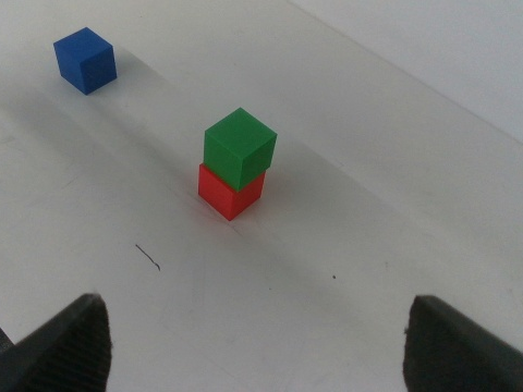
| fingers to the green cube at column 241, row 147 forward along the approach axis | 338 mm. |
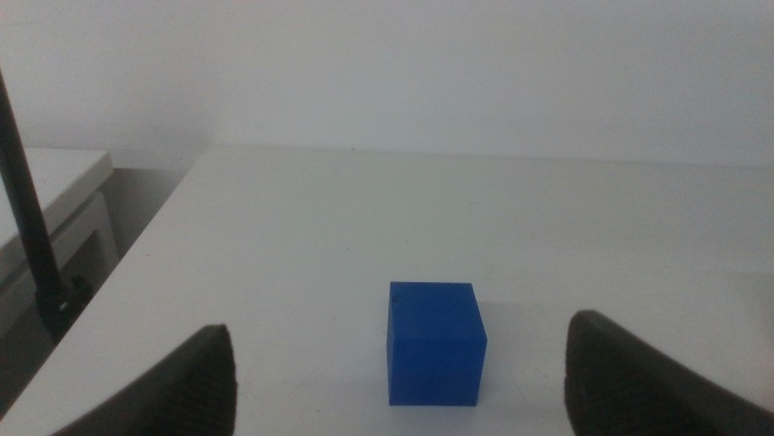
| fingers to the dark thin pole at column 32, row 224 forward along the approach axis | 305 mm. |
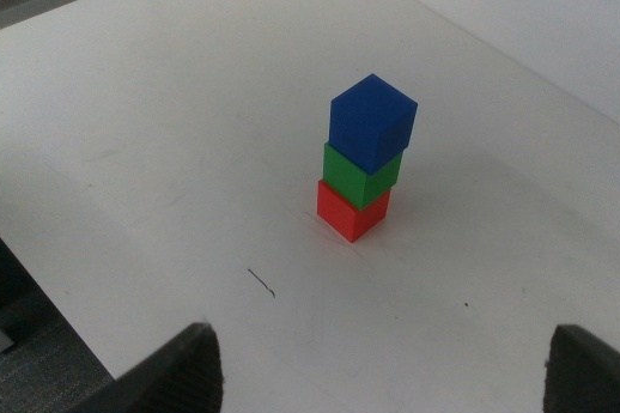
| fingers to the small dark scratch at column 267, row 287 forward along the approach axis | 330 mm. |
